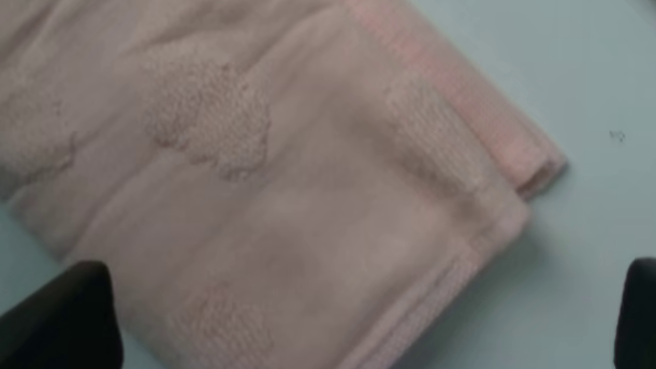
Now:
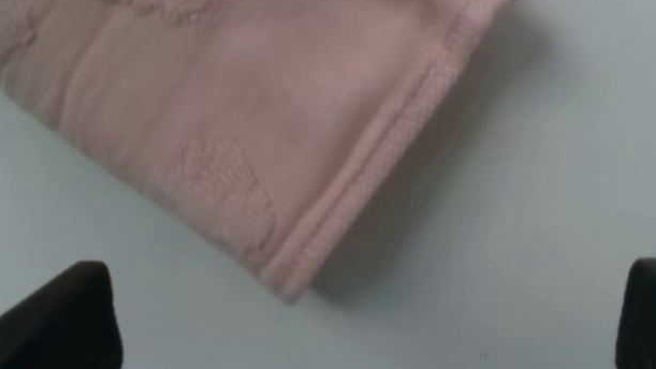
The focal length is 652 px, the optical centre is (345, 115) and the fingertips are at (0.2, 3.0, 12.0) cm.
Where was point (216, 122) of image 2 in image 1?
[239, 279]
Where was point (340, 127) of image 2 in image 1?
[365, 304]
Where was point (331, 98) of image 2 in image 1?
[360, 275]
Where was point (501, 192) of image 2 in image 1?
out of view
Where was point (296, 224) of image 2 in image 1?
out of view
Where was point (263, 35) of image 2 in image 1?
[305, 203]
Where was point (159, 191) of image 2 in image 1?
[166, 342]
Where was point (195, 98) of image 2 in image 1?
[222, 251]
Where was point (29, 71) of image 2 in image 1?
[53, 195]
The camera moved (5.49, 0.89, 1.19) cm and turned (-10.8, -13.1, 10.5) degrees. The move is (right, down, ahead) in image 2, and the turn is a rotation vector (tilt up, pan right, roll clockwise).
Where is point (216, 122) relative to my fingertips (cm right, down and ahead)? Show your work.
In image 1: (239, 279)
Lens distortion: small
Without the rotation = (239, 279) rotated by (10.8, 13.1, -10.5) degrees = (409, 155)
Parallax in x = 409 - 216 = 193 px
Pixels from centre = 409 - 345 = 64 px
Depth = (focal length × move right - pixels from centre × move ahead) / parallax = (652 × 5.49 - 64 × 1.19) / 193 = (3579.48 - 76.16) / 193 = 3503.32 / 193 = 18.2 cm
Right of the camera = (x - centre x) × depth / focal length = (216 - 345) × 18.2 / 652 = -3.6 cm
Down from the camera = (y - centre y) × depth / focal length = (122 - 115) × 18.2 / 652 = 0.2 cm
From the fingertips = (right, down, depth) - fingertips = (-3.6, 0.2, 18.2) - (0.2, 3.0, 12.0) = (-3.8, -2.8, 6.2) cm
Would closing now pinch that exact spot? no
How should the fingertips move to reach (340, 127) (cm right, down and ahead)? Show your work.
In image 1: (365, 304)
Lens distortion: small
Without the rotation = (365, 304) rotated by (10.8, 13.1, -10.5) degrees = (538, 161)
Parallax in x = 538 - 340 = 198 px
Pixels from centre = 538 - 345 = 193 px
Depth = (focal length × move right - pixels from centre × move ahead) / parallax = (652 × 5.49 - 193 × 1.19) / 198 = (3579.48 - 229.67) / 198 = 3349.81 / 198 = 16.9 cm
Right of the camera = (x - centre x) × depth / focal length = (340 - 345) × 16.9 / 652 = -0.1 cm
Down from the camera = (y - centre y) × depth / focal length = (127 - 115) × 16.9 / 652 = 0.3 cm
From the fingertips = (right, down, depth) - fingertips = (-0.1, 0.3, 16.9) - (0.2, 3.0, 12.0) = (-0.3, -2.7, 4.9) cm
Would closing now pinch that exact spot? no
